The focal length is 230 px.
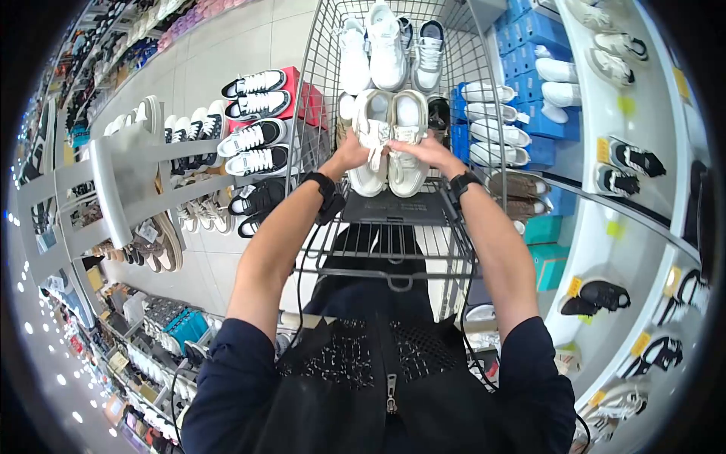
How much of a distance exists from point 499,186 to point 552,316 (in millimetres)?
578

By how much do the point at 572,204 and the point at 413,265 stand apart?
3.560ft

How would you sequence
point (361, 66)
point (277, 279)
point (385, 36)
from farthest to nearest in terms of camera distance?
1. point (361, 66)
2. point (385, 36)
3. point (277, 279)

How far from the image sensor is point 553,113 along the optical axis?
26.47 inches

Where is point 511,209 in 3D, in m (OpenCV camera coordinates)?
(0.583, -0.066, 0.778)

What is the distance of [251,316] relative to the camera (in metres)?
0.225

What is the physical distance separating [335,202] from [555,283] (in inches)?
45.52

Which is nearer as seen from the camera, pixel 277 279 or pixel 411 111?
pixel 277 279

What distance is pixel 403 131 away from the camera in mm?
458

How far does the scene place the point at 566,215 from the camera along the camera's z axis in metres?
0.949

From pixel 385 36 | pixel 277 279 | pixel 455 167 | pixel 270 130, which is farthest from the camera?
pixel 270 130

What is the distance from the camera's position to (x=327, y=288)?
23.24 inches

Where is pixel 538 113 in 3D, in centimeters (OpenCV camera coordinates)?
(81.2, -52.0, 75.3)

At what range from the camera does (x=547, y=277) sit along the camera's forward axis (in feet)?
2.719

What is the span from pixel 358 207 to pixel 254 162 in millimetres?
422

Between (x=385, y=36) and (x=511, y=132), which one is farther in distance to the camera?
(x=511, y=132)

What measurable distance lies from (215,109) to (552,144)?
179.5 centimetres

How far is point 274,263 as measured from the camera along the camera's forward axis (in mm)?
293

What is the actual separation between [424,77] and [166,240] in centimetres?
96.1

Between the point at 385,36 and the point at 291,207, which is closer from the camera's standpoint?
the point at 291,207

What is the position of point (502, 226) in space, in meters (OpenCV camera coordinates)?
(0.200, 0.000, 0.291)

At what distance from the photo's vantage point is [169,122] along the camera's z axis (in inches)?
30.98

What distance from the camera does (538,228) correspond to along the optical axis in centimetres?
94.8
